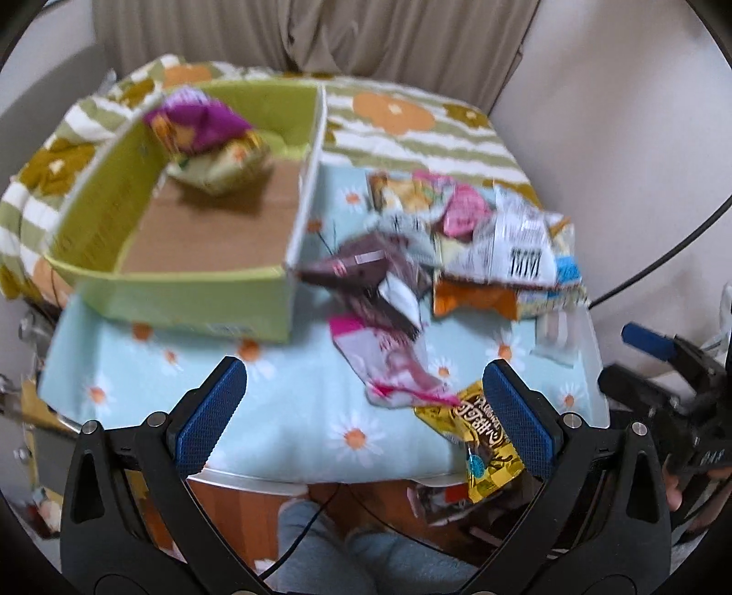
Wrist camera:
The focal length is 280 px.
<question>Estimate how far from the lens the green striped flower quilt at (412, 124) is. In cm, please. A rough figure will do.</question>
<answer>86 cm</answer>
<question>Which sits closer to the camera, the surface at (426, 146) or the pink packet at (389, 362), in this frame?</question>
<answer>the pink packet at (389, 362)</answer>
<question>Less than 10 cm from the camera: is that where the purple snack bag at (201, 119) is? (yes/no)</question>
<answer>no</answer>
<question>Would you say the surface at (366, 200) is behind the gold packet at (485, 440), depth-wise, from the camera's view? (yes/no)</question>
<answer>yes</answer>
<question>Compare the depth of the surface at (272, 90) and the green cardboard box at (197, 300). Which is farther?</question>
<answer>the surface at (272, 90)</answer>
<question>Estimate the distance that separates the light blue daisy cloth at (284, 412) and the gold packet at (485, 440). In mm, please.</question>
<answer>179 mm</answer>
